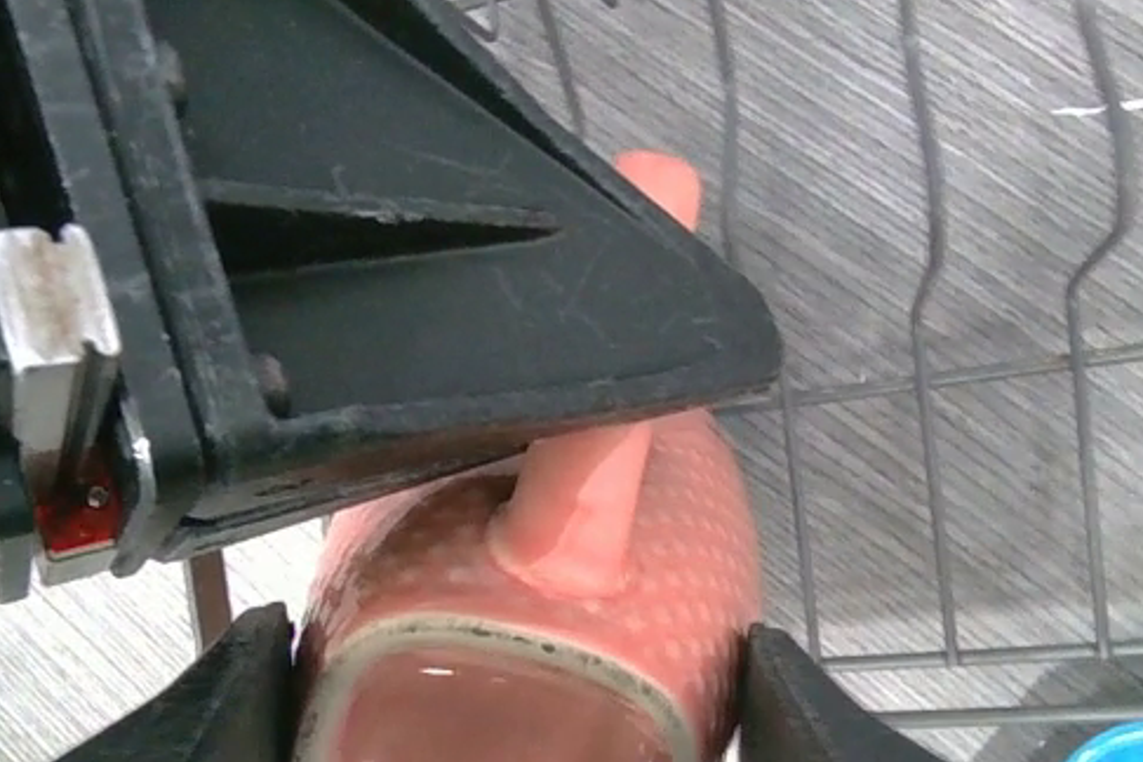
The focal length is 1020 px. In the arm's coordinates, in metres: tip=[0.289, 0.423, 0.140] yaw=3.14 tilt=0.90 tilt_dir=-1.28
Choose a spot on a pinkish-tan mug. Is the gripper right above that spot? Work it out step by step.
Pinkish-tan mug: pixel (537, 593)
Spot straight below the gripper: (525, 642)
Error right in the picture ~ 0.012 m
Error up in the picture ~ 0.010 m
Picture right, in the arm's axes = (cos(yaw), sin(yaw)) = (cos(3.14), sin(3.14)) = (-1.000, 0.002)
Picture up, in the arm's axes = (-sin(yaw), cos(yaw)) = (-0.002, -1.000)
Move = error right * picture right + error up * picture up = 0.012 * (-1.000, 0.002) + 0.010 * (-0.002, -1.000) = (-0.012, -0.010) m
Target = tip + move = (0.289, 0.423) + (-0.012, -0.010) = (0.277, 0.413) m
Length of the move = sqrt((-0.012)**2 + (-0.010)**2) = 0.016 m
Lined up (within 0.02 m)? 0.016 < 0.02, so yes
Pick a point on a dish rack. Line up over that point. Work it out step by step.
Dish rack: pixel (1118, 194)
Spot straight below the gripper: (525, 642)
Error right in the picture ~ 0.096 m
Error up in the picture ~ 0.089 m
Picture right, in the arm's axes = (cos(yaw), sin(yaw)) = (cos(3.14), sin(3.14)) = (-1.000, 0.002)
Picture up, in the arm's axes = (-sin(yaw), cos(yaw)) = (-0.002, -1.000)
Move = error right * picture right + error up * picture up = 0.096 * (-1.000, 0.002) + 0.089 * (-0.002, -1.000) = (-0.096, -0.089) m
Target = tip + move = (0.289, 0.423) + (-0.096, -0.089) = (0.193, 0.334) m
Length of the move = sqrt((-0.096)**2 + (-0.089)**2) = 0.131 m
Already lined up (within 0.02 m)? 0.131 >= 0.02, so no
